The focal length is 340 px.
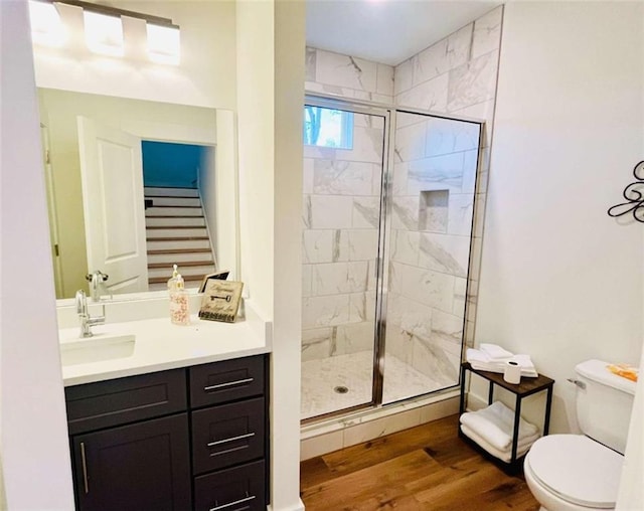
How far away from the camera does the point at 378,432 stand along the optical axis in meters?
2.20

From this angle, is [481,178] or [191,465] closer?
[191,465]

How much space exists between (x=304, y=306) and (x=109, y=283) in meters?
1.63

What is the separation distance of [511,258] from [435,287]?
2.43 feet

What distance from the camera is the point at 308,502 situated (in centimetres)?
171

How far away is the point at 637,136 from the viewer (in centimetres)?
156

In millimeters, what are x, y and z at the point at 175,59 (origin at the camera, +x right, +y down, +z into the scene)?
(-748, -1000, 1743)

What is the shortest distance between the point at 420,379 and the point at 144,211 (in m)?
2.34

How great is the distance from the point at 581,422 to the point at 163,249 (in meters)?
2.31

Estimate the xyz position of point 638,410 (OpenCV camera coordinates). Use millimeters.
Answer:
(616, 303, 665)

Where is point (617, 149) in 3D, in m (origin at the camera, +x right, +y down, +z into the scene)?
(1.41, -0.51, 1.63)

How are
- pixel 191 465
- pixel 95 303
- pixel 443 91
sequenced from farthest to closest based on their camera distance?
1. pixel 443 91
2. pixel 95 303
3. pixel 191 465

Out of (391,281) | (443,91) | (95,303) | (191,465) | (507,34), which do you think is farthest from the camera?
(391,281)

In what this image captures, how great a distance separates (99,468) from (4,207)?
1.24m

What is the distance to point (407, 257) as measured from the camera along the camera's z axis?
120 inches

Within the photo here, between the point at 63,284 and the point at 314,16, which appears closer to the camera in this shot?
the point at 63,284

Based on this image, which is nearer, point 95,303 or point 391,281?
point 95,303

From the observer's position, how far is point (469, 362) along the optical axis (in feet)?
6.97

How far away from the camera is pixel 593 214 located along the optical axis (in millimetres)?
1725

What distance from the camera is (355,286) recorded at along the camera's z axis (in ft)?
10.6

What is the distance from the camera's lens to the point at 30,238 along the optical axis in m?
0.47

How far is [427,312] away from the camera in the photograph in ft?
9.45

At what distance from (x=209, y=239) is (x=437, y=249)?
1772 mm
